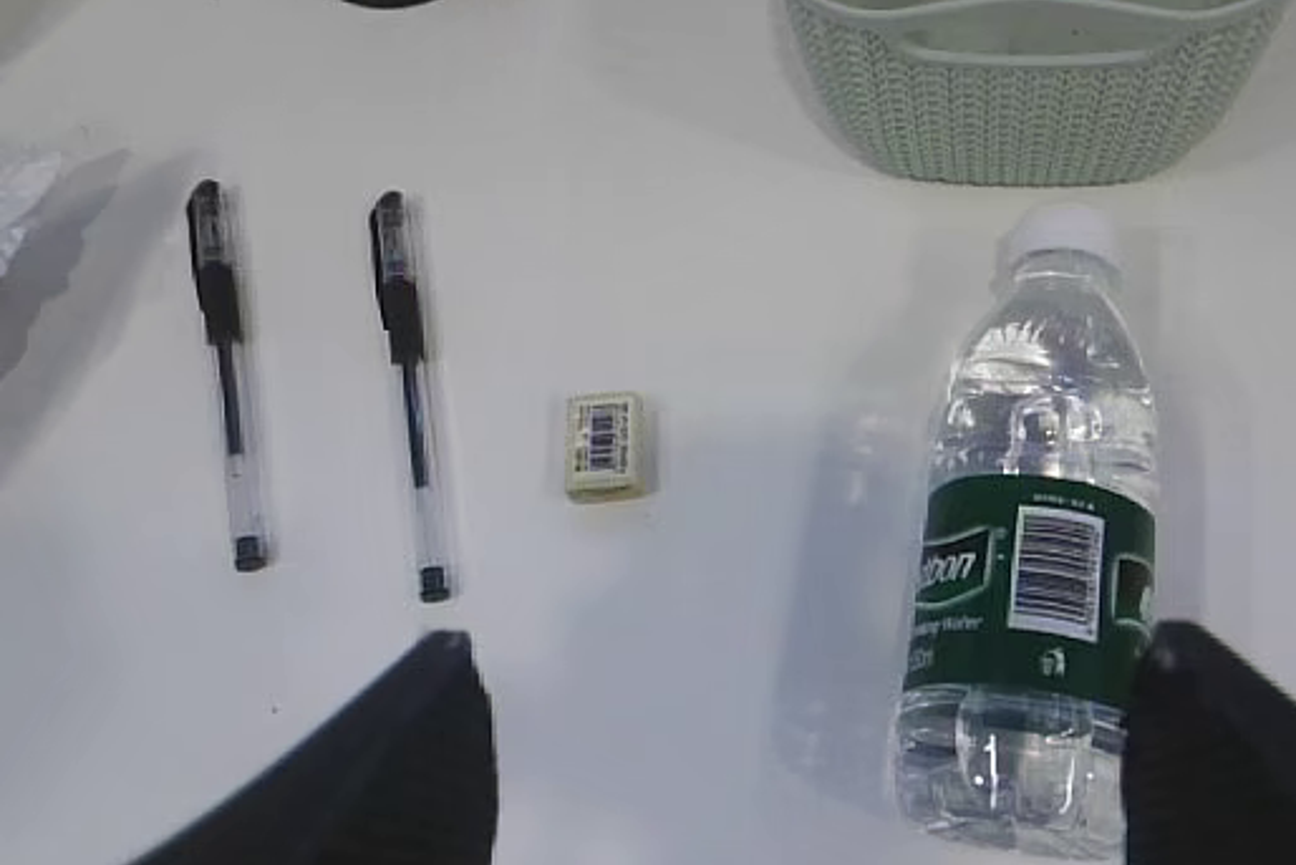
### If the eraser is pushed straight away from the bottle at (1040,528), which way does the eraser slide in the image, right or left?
Left.

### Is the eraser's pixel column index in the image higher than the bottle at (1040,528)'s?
No.

